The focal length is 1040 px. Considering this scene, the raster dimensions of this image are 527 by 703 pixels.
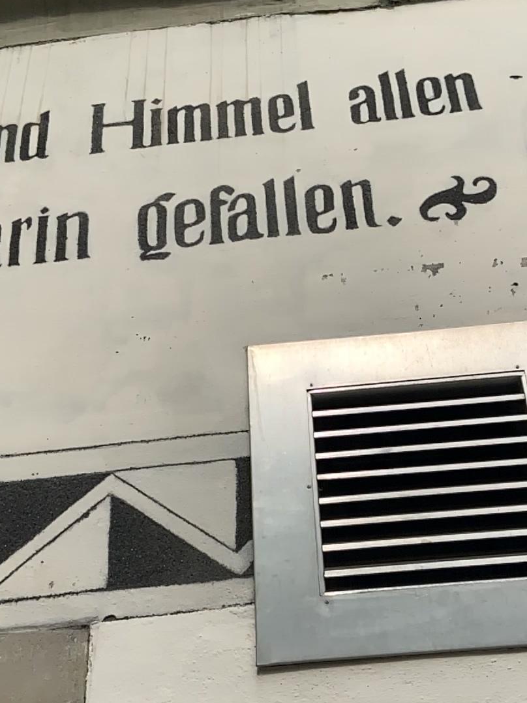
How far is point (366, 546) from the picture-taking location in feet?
5.28

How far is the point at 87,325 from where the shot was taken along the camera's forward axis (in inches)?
73.1

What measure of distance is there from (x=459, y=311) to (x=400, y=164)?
1.16 ft

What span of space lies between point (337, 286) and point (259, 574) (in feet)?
1.83

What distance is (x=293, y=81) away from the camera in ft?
7.08

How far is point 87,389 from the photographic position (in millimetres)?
1782

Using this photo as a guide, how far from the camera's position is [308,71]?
2172 mm

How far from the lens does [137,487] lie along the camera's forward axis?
5.47ft

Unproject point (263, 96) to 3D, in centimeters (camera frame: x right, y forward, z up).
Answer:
(0, 214, 52)

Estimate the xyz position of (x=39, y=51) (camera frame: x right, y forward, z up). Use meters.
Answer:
(-0.48, 2.31, 0.65)

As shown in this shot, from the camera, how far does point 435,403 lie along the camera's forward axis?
1.71 meters

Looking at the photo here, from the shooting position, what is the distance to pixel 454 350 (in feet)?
5.68

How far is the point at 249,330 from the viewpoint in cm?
181

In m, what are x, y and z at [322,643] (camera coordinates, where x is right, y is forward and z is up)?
(0.08, 1.47, -0.42)
